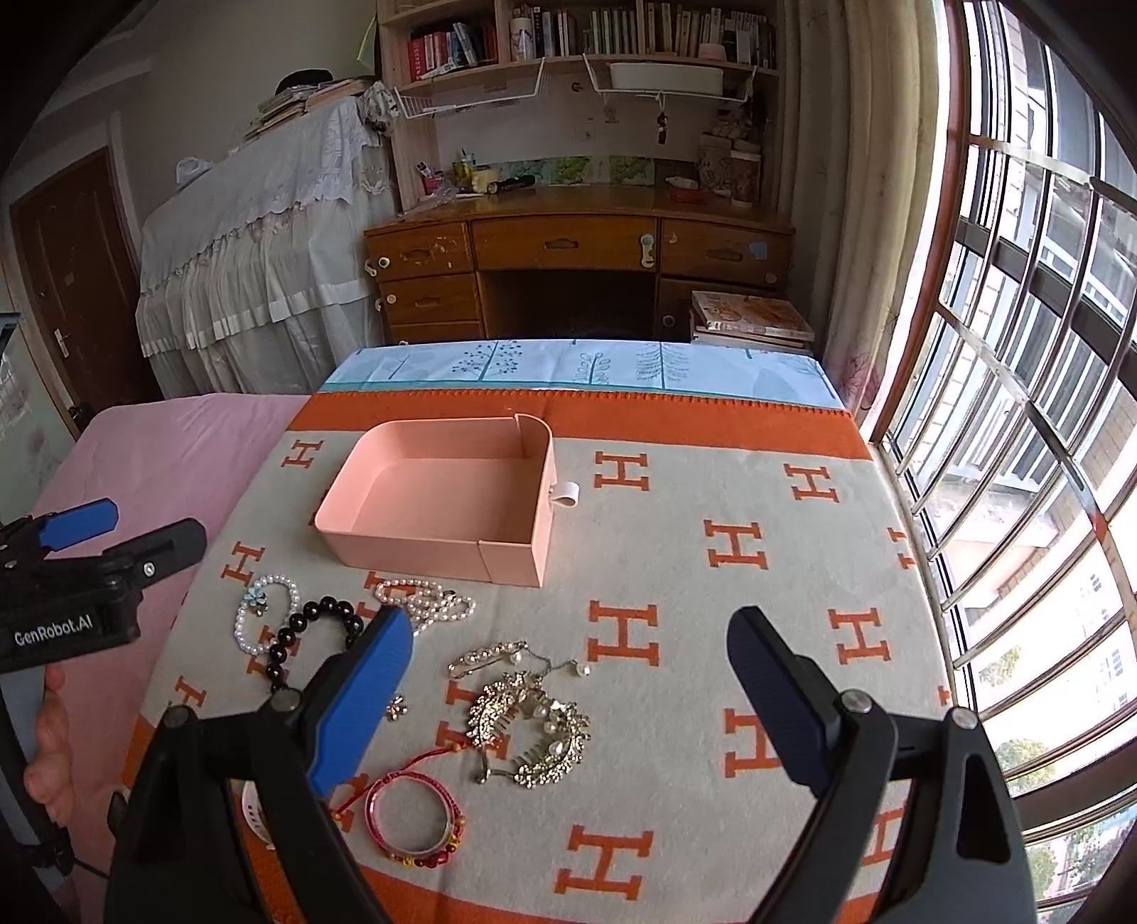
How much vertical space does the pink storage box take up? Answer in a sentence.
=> It's 48 millimeters tall.
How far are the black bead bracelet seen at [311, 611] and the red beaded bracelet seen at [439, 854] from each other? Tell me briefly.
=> Around 197 millimeters, point to point.
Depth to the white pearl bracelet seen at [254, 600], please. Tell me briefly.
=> About 285 millimeters.
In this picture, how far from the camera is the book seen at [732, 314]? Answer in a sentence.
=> It's about 804 millimeters away.
